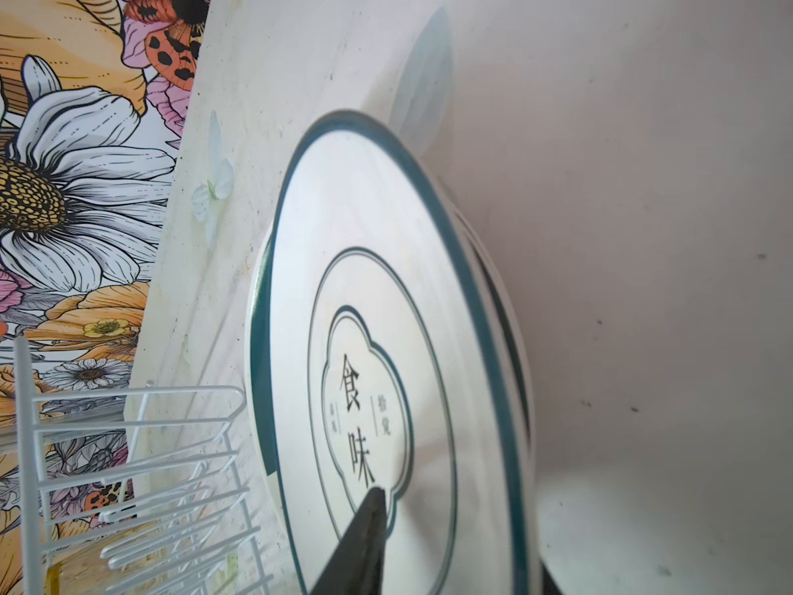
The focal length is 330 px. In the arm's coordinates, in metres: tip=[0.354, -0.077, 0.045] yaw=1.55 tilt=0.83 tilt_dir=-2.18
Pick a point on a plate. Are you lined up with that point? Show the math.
Plate: pixel (391, 383)
Spot straight below the gripper: (493, 461)
Error right in the image ~ -0.023 m
Error up in the image ~ 0.028 m
Image right, in the arm's axes = (cos(yaw), sin(yaw)) = (cos(1.55), sin(1.55)) = (0.021, 1.000)
Image up, in the arm's axes = (-sin(yaw), cos(yaw)) = (-1.000, 0.021)
Move = error right * image right + error up * image up = -0.023 * (0.021, 1.000) + 0.028 * (-1.000, 0.021) = (-0.028, -0.022) m
Target = tip + move = (0.354, -0.077) + (-0.028, -0.022) = (0.326, -0.099) m
Length of the move = sqrt((-0.028)**2 + (-0.022)**2) = 0.036 m
Lined up (within 0.02 m)? 0.036 >= 0.02, so no
